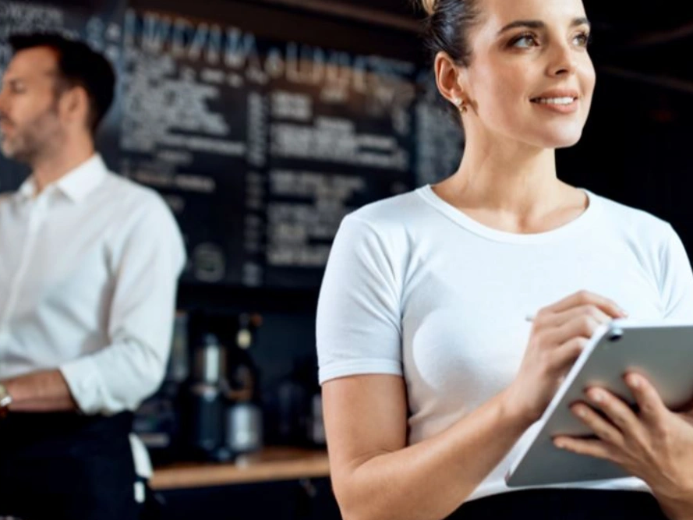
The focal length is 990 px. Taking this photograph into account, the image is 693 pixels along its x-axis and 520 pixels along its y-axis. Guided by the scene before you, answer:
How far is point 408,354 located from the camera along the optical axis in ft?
3.61

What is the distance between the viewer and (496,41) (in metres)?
1.13

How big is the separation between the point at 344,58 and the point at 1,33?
1.44 m

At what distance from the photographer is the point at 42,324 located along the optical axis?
221 cm

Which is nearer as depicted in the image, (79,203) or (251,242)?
(79,203)

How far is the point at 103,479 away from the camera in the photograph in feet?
7.02

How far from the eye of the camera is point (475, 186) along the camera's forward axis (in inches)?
47.4

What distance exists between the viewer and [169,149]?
3.55m

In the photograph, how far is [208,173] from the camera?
363 centimetres

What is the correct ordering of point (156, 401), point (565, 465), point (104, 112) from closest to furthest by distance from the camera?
point (565, 465) < point (104, 112) < point (156, 401)

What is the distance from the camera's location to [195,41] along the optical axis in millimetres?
3629

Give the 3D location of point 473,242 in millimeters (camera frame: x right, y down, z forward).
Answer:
(147, -21, 1138)

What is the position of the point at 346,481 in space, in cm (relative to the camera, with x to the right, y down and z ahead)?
(0, 24, 105)

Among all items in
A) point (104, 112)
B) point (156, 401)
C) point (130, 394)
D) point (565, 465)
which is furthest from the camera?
point (156, 401)

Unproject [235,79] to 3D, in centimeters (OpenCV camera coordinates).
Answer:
(-41, -68, 371)

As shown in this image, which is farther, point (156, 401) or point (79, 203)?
point (156, 401)

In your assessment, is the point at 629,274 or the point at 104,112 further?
the point at 104,112

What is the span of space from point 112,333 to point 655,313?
1.35 m

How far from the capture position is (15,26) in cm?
300

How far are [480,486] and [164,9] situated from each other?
2.83 metres

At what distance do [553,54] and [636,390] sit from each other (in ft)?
1.37

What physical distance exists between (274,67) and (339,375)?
288cm

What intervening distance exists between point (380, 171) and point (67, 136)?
5.78ft
